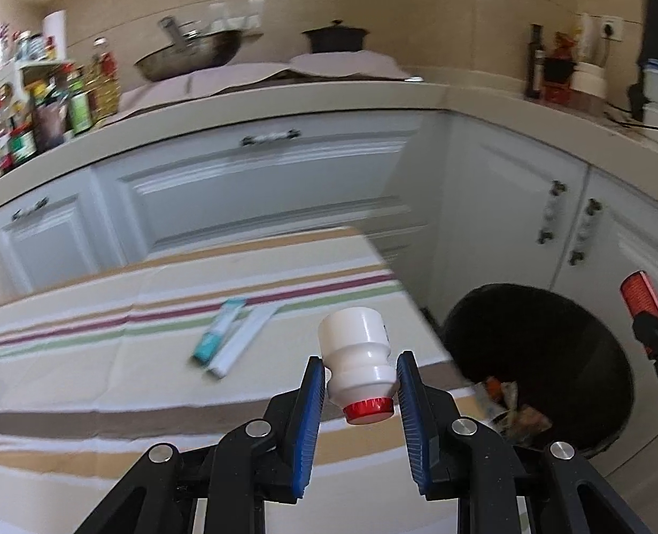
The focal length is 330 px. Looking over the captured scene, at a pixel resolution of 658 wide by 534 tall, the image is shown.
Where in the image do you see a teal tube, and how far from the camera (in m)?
(219, 327), 0.281 m

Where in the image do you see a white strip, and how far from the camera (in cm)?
(244, 340), 26.8 cm

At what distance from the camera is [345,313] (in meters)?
0.117

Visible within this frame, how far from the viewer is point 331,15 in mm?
929

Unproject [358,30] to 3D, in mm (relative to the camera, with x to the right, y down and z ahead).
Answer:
(66, -670, 748)

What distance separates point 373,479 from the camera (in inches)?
6.67

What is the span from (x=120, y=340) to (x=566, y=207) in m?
0.644

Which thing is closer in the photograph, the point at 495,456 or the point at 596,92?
the point at 495,456

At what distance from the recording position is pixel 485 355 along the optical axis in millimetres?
453

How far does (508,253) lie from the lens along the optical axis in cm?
60.5

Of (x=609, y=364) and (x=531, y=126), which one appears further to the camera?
(x=531, y=126)

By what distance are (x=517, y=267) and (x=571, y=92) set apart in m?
0.575

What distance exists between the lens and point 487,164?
1.999 ft

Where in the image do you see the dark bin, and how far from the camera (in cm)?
(570, 343), 38.0 cm

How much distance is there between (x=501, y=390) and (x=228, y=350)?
42.8 centimetres

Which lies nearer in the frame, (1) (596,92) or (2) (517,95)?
(1) (596,92)

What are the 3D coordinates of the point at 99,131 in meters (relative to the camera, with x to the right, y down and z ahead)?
(-0.461, -0.272, 0.492)

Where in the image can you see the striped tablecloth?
[88,407]

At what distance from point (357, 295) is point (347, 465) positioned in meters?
0.173

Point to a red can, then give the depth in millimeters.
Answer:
(642, 292), 128 millimeters

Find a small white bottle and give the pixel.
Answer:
[356, 356]

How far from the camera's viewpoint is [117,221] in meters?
0.621

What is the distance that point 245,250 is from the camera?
1.336 feet
